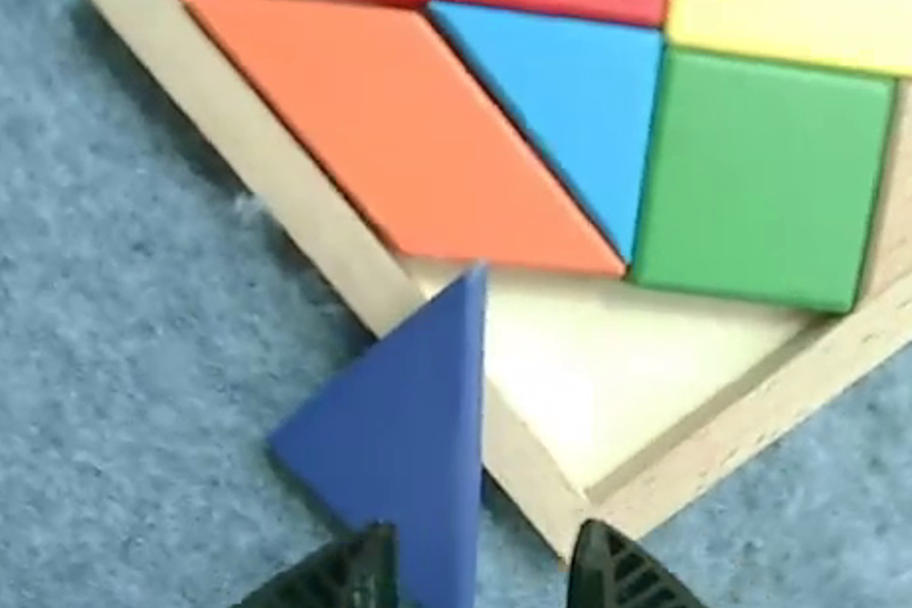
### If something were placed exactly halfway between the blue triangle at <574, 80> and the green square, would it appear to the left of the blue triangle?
no

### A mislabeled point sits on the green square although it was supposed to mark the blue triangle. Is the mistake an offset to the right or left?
right

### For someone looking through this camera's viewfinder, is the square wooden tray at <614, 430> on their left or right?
right

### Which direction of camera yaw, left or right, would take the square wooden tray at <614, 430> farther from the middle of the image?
left

